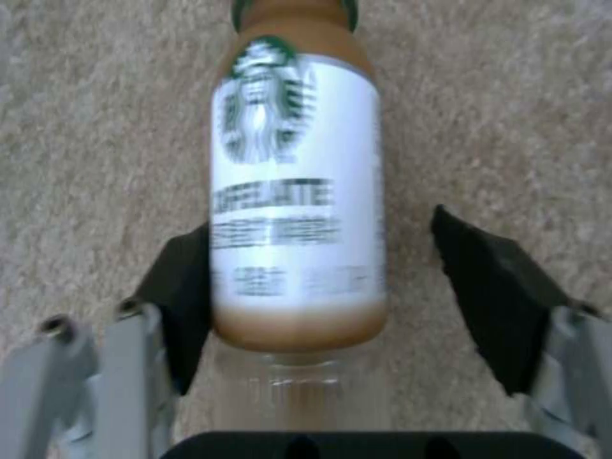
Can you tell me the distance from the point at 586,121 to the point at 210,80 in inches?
6.85

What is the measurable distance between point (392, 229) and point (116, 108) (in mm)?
138

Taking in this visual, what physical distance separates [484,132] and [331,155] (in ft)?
0.31

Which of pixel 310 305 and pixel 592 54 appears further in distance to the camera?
pixel 592 54

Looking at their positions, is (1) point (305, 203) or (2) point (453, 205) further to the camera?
(2) point (453, 205)

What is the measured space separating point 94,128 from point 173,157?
0.04m

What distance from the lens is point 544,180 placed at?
0.14 metres

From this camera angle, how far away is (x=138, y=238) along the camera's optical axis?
14.8 centimetres

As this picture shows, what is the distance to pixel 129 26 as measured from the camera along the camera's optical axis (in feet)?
0.49

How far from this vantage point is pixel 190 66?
148mm

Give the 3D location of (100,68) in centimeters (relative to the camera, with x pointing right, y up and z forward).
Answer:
(-9.8, 5.7, 15.0)

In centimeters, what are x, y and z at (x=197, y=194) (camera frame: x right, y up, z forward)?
(-5.1, 1.1, 14.7)

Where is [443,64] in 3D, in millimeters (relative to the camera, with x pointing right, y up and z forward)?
(64, 57, 145)

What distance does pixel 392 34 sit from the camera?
0.480 feet

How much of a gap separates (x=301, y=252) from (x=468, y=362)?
0.340 ft

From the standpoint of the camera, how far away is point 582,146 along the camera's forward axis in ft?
0.47

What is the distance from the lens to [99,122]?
0.15m

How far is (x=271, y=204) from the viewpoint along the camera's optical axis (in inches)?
3.36

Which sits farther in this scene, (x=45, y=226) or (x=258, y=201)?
(x=45, y=226)

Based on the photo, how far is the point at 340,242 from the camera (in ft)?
0.29

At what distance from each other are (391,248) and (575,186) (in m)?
0.09
